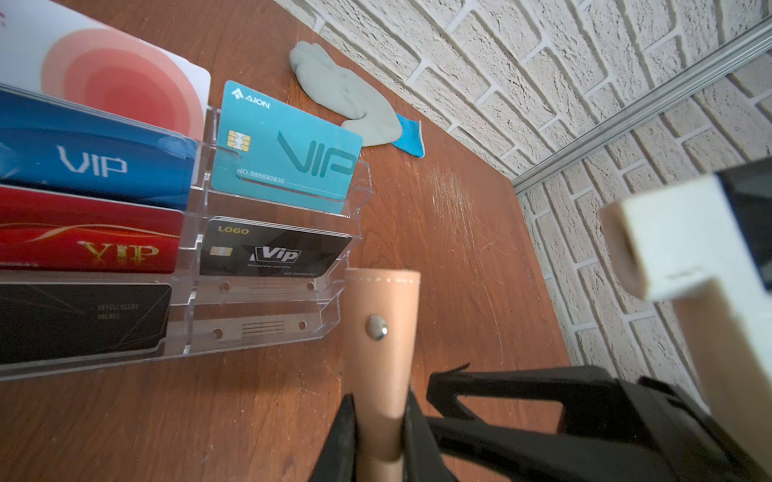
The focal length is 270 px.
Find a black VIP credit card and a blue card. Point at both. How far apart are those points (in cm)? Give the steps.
Black VIP credit card: pixel (253, 248), depth ≈ 17.0 cm
Blue card: pixel (285, 156), depth ≈ 16.8 cm
Gap in the image plane ≈ 5.7 cm
Depth gap = 17.0 − 16.8 = 0.2 cm
Distance = √(gap in the image plane² + depth gap²) = √(5.7² + 0.2²) = 5.7 cm
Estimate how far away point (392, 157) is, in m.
0.411
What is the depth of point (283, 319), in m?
0.220
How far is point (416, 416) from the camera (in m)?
0.074
